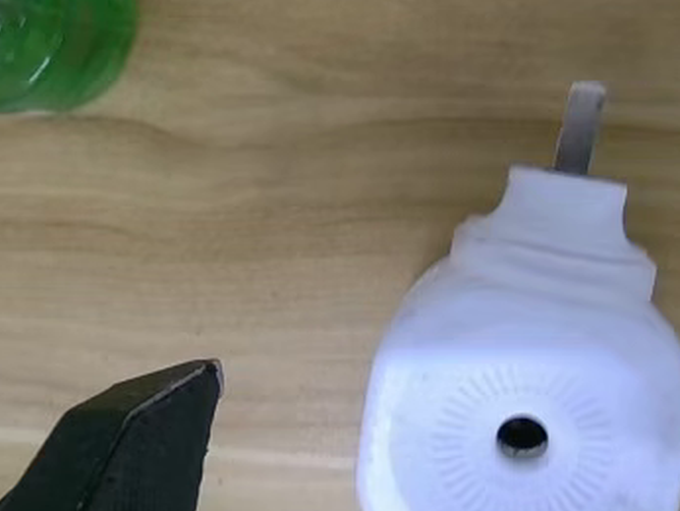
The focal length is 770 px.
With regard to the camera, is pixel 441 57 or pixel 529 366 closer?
pixel 529 366

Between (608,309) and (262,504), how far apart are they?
10.6 cm

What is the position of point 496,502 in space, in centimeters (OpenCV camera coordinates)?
(2.4, 3.9, 11.6)

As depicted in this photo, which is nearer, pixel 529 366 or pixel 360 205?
pixel 529 366

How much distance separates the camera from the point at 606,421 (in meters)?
0.111

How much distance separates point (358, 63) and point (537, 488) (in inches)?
3.57

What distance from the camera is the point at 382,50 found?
15.7 cm

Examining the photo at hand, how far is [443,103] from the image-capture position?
0.511 feet

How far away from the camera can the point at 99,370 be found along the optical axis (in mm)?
183

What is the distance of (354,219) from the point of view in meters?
0.164

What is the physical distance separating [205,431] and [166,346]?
8.3 cm

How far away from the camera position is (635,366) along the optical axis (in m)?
0.111

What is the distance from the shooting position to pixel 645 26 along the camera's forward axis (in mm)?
145

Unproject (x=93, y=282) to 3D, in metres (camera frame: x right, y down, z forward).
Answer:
(-0.055, 0.007, 0.180)

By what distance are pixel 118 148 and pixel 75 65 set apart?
0.022 meters

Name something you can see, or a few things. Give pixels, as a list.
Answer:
- mosquito repellent heater (531, 433)

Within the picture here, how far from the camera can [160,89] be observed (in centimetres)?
16.9
